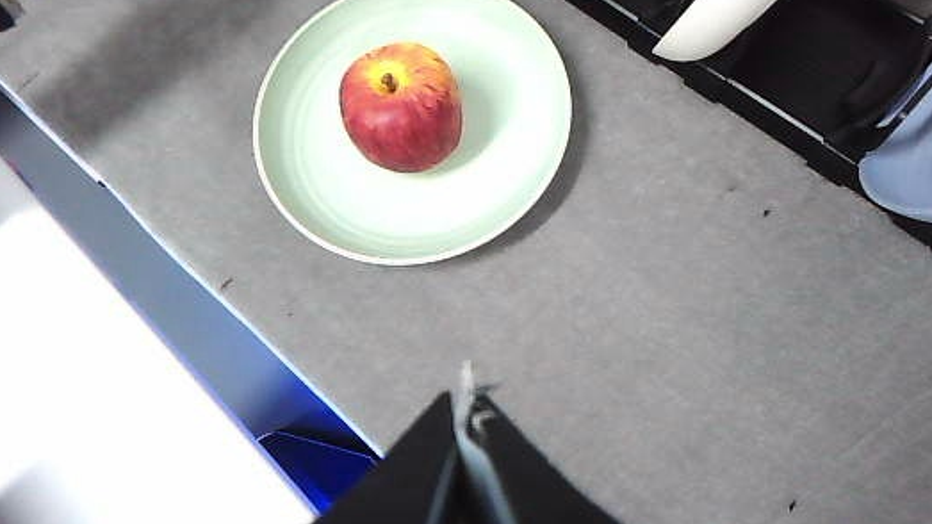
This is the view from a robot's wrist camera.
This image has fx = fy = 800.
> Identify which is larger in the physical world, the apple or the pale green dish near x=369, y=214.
The pale green dish
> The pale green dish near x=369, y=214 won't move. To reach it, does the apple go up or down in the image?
Down
